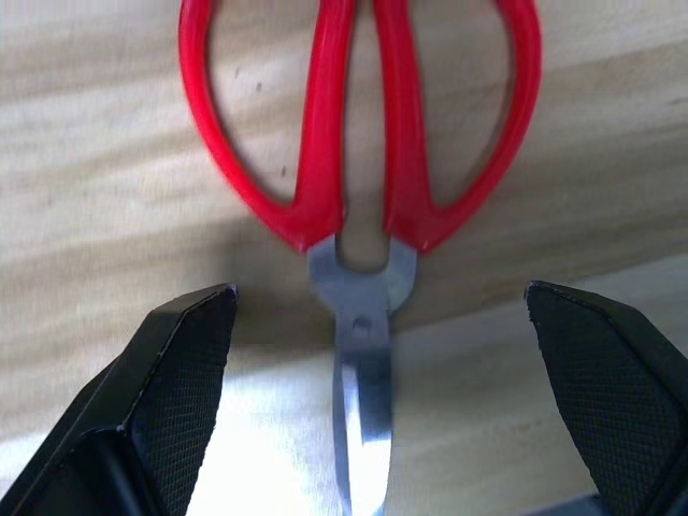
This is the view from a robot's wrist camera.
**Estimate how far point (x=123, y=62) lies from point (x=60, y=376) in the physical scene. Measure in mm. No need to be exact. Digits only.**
81

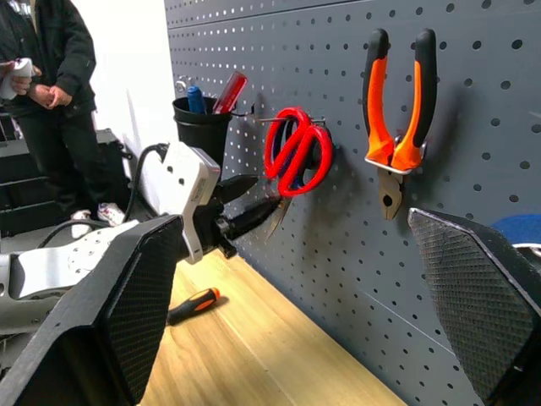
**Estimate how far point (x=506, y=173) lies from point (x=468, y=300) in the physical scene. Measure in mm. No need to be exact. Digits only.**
194

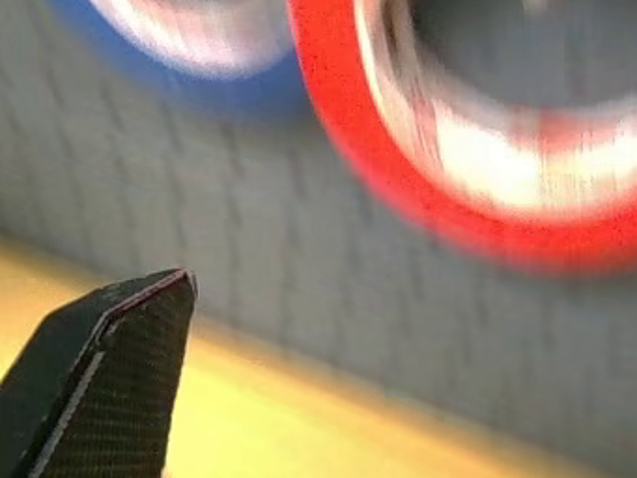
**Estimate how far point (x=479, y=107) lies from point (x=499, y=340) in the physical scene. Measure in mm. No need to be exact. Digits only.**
131

